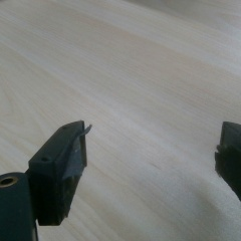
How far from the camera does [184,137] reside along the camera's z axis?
0.471 ft

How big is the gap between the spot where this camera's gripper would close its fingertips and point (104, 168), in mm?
46

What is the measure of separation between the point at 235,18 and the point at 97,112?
156 mm

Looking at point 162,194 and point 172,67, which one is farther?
point 172,67

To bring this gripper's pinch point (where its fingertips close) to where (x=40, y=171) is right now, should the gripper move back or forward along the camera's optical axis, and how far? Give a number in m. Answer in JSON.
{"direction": "back", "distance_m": 0.045}

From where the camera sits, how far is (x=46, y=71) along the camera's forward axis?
7.84 inches

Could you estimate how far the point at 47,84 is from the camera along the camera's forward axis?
190 millimetres

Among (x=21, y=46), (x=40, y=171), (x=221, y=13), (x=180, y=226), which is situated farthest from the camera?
(x=21, y=46)

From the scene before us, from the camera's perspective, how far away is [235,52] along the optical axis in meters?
0.17

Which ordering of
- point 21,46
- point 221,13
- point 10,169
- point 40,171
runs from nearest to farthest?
point 40,171 < point 10,169 < point 221,13 < point 21,46

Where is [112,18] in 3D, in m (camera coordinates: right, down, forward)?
(-0.007, -0.106, 0.226)

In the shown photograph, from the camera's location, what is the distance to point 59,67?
19.9 cm

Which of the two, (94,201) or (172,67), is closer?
(94,201)

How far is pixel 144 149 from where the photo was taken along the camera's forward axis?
5.64 inches

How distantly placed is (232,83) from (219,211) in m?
0.09

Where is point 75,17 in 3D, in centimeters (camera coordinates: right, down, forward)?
(-4.8, -11.1, 23.8)

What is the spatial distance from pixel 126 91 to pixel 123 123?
0.03 metres

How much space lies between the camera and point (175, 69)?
0.577 ft

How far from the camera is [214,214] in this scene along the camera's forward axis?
0.12m

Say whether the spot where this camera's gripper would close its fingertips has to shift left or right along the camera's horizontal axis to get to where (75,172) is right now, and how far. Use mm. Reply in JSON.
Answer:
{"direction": "left", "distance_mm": 32}

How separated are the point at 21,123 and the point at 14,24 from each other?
0.461 feet

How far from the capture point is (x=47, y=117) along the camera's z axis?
0.17 m

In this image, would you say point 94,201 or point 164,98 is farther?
point 164,98

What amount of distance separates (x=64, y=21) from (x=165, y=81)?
0.453 feet

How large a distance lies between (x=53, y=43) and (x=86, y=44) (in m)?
0.04

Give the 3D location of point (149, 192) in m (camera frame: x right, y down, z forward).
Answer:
(0.017, 0.043, 0.129)

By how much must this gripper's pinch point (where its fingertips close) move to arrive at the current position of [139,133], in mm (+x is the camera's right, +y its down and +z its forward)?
(-1, 2, 39)
